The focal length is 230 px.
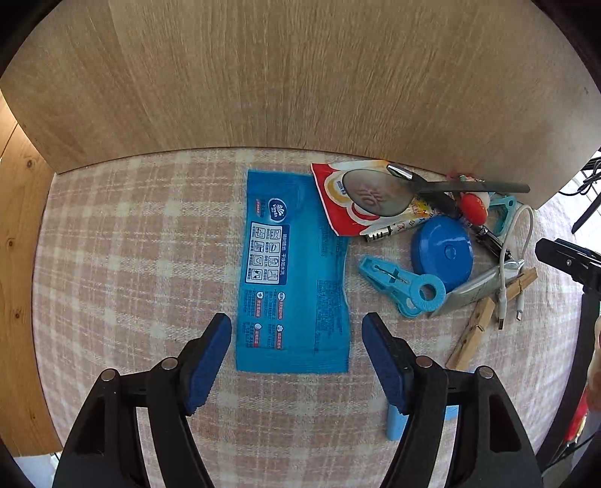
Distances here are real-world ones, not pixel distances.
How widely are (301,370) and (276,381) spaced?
17mm

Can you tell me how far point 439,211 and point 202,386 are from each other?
0.554ft

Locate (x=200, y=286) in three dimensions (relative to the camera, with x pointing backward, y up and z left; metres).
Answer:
(-0.130, -0.020, 0.059)

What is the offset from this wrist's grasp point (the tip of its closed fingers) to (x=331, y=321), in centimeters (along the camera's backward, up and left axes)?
(0.3, -0.5, -1.9)

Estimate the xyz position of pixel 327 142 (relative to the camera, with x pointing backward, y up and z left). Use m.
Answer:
(-0.145, 0.075, -0.020)

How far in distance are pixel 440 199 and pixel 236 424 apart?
0.204 metres

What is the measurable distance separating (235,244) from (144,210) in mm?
76

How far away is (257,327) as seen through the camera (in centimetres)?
12.5

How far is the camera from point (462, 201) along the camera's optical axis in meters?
0.131

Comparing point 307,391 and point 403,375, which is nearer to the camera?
point 403,375

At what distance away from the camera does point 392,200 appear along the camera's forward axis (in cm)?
13.7

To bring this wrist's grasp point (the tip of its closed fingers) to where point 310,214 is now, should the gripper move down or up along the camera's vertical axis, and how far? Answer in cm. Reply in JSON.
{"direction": "up", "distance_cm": 5.7}

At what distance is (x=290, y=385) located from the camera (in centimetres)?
12.2

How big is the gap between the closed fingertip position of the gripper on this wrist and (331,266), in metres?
0.033

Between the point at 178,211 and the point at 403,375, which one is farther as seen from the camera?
the point at 178,211

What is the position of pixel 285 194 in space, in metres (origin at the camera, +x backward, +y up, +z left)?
(-0.138, 0.035, 0.008)

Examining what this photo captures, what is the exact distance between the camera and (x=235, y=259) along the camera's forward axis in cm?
13.3

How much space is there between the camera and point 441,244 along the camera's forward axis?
13.2 cm

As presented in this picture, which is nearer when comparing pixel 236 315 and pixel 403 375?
pixel 403 375

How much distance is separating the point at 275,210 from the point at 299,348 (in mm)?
82

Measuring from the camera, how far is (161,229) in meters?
0.134

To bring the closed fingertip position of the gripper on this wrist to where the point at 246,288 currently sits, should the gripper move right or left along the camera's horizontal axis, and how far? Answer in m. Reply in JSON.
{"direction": "left", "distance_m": 0.030}

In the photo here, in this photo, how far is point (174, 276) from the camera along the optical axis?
0.425 feet

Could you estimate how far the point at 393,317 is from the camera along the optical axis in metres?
0.133

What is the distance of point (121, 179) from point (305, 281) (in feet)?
0.554
